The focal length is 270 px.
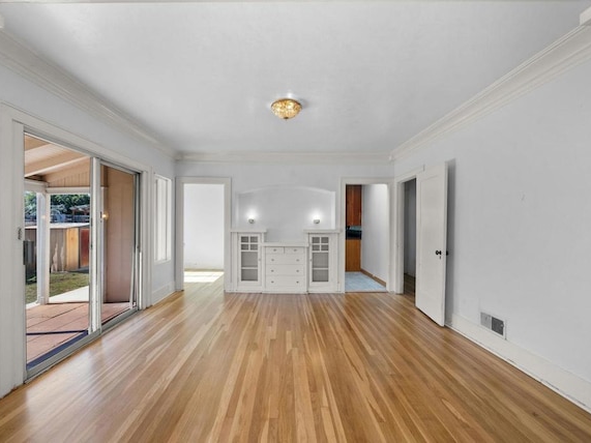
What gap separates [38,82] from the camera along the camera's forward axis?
7.23 ft

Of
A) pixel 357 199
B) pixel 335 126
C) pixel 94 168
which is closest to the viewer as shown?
pixel 94 168

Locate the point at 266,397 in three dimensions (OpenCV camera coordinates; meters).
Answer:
(-0.21, 1.29, 1.96)

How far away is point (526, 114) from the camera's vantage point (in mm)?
2363

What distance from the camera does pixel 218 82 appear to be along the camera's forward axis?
245 cm

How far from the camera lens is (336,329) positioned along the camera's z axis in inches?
128

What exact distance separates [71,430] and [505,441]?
263 centimetres

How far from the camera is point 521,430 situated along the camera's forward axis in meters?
1.68

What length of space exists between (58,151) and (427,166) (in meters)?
4.82

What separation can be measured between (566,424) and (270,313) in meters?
2.99

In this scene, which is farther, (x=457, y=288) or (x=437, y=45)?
(x=457, y=288)

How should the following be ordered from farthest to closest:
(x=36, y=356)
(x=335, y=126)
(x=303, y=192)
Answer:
(x=303, y=192) → (x=335, y=126) → (x=36, y=356)

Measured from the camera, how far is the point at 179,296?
4.65m

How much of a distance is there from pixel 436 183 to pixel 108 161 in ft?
13.6

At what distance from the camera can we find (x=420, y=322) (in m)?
3.50

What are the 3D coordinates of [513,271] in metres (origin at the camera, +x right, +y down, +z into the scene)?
(2.01, 0.46, 2.47)

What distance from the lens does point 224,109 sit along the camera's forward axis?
303 cm

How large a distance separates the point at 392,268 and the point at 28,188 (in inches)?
225

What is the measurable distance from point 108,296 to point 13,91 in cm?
296

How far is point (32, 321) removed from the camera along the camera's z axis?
333 centimetres

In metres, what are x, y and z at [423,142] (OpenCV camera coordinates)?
(1.90, -1.17, 3.97)

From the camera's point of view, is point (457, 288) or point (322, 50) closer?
point (322, 50)

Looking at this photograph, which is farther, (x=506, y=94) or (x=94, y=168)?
(x=94, y=168)
